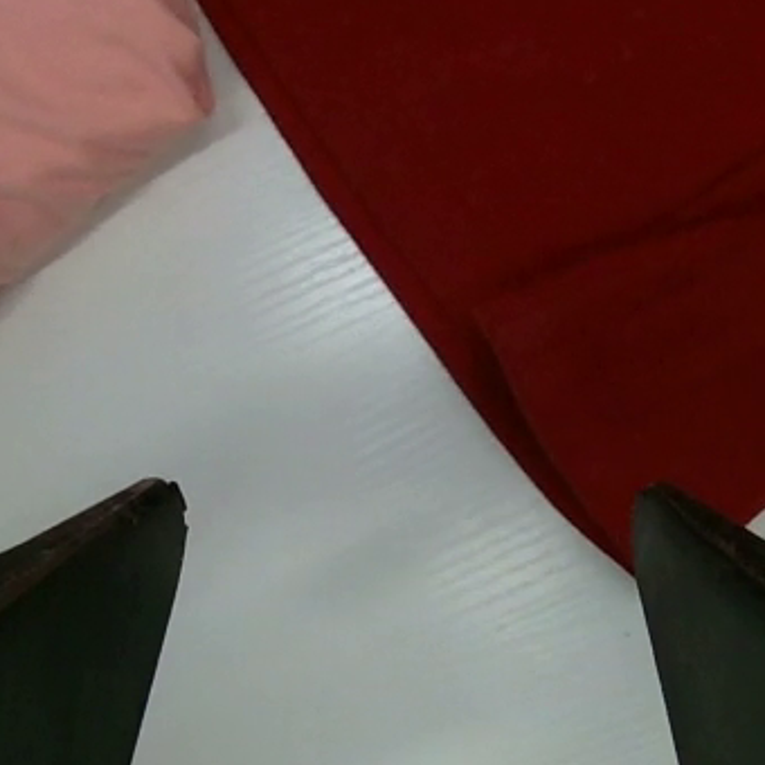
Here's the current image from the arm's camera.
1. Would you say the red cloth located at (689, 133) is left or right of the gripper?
right
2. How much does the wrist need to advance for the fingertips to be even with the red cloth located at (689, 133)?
about 5.1in
